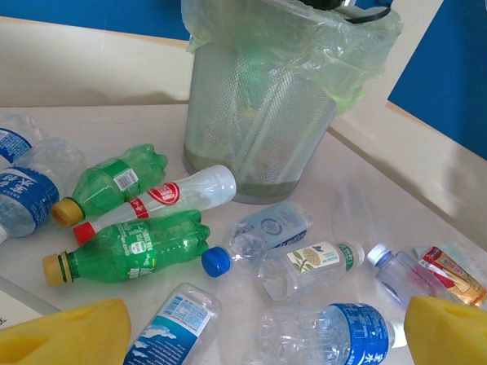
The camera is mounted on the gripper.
> The pale-green bag at pixel 359,49 doesn't move. Which direction in the frame, up or down, does the bin at pixel 253,122 have to travel to reach it?
A: up B: down
A
> The bin at pixel 253,122 stays put; if you carried the pale-green bag at pixel 359,49 there, would you move it right or left across the image?
A: left B: right
A
> Does the bin at pixel 253,122 appear to the left or to the right of the yellow-capped green soda bottle at pixel 130,244 in the frame?
A: left B: right
B
> Relative to where the light-blue-labelled bottle at pixel 166,338 is, is the whitish red-capped bottle at pixel 163,200 farther from the lens or closer to it?
A: closer B: farther
B
> Of the red-and-yellow label and the crushed green bottle at pixel 114,179, which one is closer to the gripper's fingertips?
A: the crushed green bottle B: the red-and-yellow label
A
> Using the pale-green bag at pixel 359,49 as the origin, is the light-blue-labelled bottle at pixel 166,338 up or down along the image's vertical axis?
A: up B: down
B
